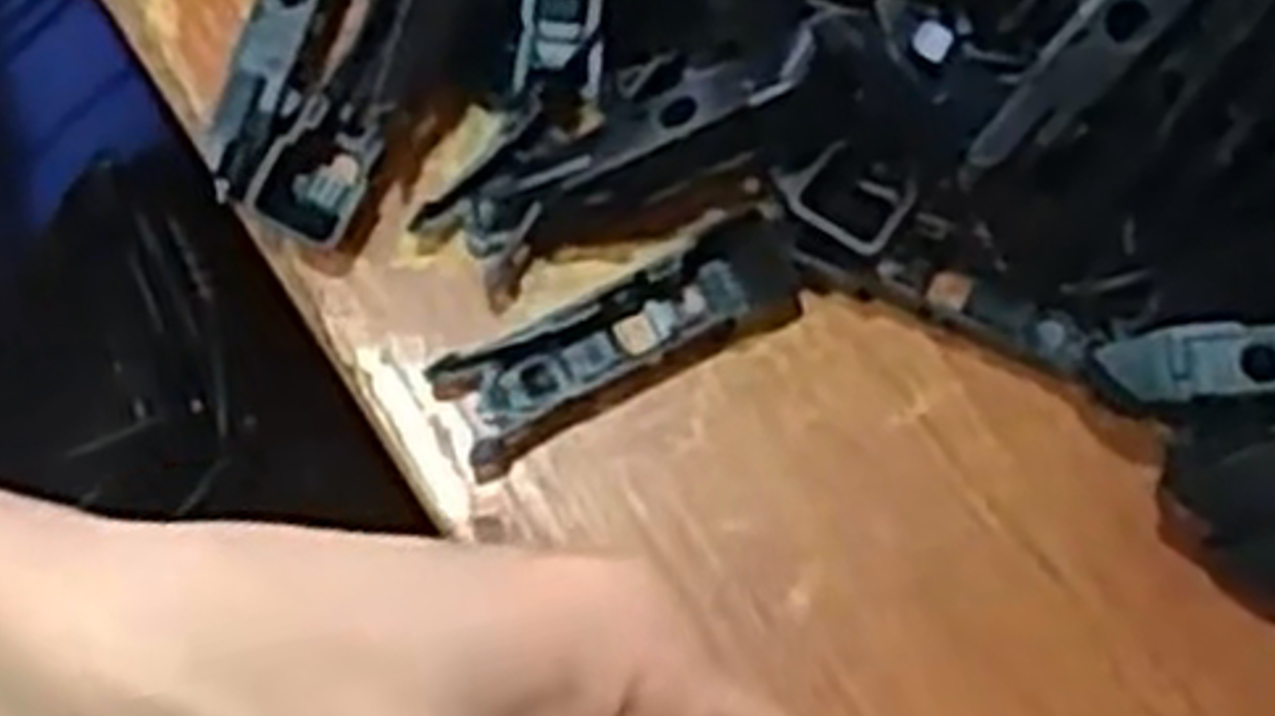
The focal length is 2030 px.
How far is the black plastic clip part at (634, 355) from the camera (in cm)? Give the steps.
Edges: (450, 426), (791, 254)
True span ≈ 7.1 cm
Span in the image = √((791 - 450)² + (426 - 254)²) = 382 px
Depth = focal length · true span / span in the image = 2030 · 7.1 / 382 = 37.7 cm
